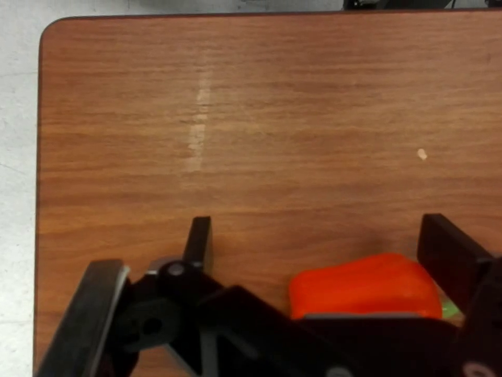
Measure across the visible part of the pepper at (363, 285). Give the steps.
Physical size: about 5.9 cm
Opposite edges: (288, 286), (436, 285)
Apparent size = sqrt((436 - 288)^2 + (286 - 285)^2) = 148 px
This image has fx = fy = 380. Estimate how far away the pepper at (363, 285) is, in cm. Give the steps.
Distance from the camera = focal length * physical size / apparent size = 380 * 5.9 / 148 = 15.1 cm
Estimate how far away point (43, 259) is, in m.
0.184
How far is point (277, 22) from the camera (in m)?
0.193
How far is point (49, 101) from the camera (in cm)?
18.9
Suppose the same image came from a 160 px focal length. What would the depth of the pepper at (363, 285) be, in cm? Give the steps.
Distance from the camera = focal length * physical size / apparent size = 160 * 5.9 / 148 = 6.4 cm
